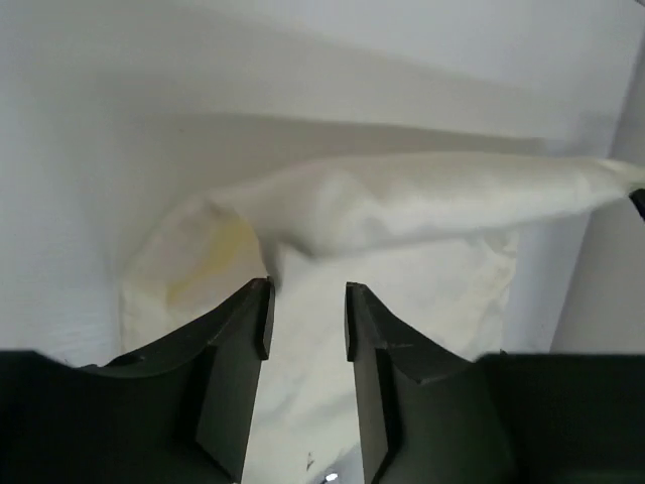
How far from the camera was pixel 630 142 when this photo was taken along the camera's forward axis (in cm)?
68.2

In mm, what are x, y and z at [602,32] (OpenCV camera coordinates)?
(354, -269, 496)

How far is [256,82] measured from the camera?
24.0 cm

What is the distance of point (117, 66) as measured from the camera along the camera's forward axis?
196 mm

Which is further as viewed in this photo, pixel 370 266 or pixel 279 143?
pixel 370 266

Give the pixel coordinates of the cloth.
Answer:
(403,202)

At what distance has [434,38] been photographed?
1.052ft

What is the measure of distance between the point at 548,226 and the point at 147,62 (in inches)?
22.86

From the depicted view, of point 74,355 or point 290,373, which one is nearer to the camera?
point 74,355

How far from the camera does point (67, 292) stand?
0.218 m

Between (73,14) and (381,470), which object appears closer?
(381,470)

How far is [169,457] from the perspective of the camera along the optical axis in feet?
0.214

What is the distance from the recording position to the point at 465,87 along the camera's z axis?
1.188 feet

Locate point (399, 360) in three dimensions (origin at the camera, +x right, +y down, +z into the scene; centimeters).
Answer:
(1.5, 2.2, 7.6)

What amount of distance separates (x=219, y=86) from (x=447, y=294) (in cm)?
32.9

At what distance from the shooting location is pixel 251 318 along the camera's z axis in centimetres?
11.8

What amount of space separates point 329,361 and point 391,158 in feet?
0.618

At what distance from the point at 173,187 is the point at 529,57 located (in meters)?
0.390
